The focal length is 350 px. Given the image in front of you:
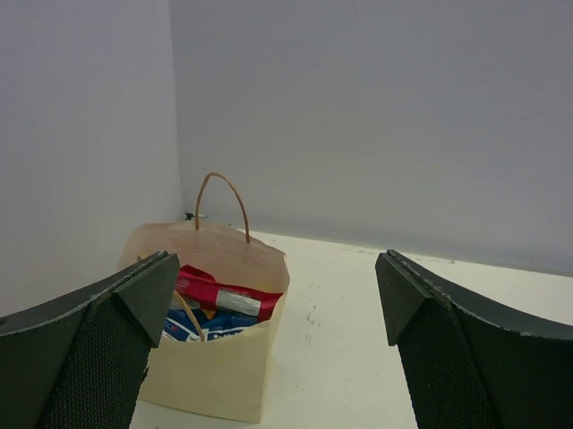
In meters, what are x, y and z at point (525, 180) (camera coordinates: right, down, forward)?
(0.527, -0.082, 0.779)

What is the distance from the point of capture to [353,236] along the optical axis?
915 millimetres

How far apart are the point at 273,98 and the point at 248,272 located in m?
0.388

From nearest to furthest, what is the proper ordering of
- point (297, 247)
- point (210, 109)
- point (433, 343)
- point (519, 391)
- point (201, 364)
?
point (519, 391) → point (433, 343) → point (201, 364) → point (210, 109) → point (297, 247)

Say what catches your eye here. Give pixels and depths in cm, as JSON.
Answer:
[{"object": "blue chip bag", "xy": [213, 323], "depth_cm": 46.5}, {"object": "magenta pouch", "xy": [219, 290], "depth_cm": 46.9}]

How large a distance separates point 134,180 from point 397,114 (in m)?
0.527

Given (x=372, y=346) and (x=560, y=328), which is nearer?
(x=560, y=328)

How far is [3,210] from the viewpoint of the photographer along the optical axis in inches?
13.59

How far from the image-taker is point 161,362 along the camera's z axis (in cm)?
44.8

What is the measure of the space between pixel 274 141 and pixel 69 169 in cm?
42.9

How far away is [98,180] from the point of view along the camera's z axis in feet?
1.641

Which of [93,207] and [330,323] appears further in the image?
[330,323]

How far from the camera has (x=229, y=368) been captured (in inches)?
16.69

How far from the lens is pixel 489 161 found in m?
0.758

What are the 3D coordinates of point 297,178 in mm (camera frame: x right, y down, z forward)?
(13, -92, 823)

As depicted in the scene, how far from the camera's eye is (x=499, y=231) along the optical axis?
34.15 inches

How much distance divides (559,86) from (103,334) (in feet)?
2.752

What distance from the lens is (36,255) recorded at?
15.72 inches
